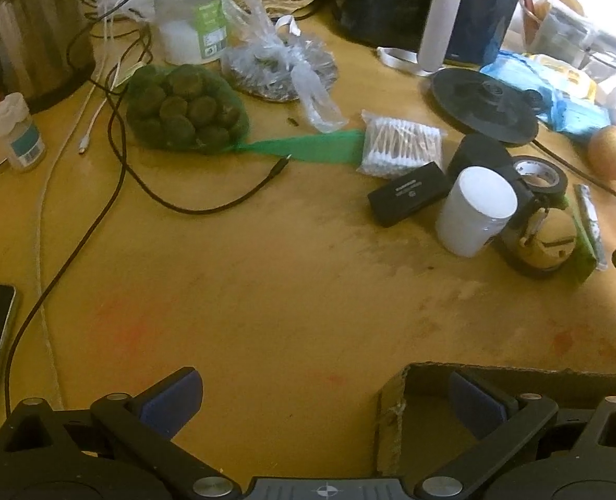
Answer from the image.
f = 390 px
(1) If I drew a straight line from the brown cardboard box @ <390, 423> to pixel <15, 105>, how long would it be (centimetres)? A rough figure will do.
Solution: 40
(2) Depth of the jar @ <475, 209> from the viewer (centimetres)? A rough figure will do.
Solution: 25
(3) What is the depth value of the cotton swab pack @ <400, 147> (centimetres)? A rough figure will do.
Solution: 33
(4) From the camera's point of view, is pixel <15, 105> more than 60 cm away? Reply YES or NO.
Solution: NO
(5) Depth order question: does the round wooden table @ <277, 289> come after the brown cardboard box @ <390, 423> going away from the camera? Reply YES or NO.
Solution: YES
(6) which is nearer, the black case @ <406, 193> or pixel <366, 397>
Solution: pixel <366, 397>
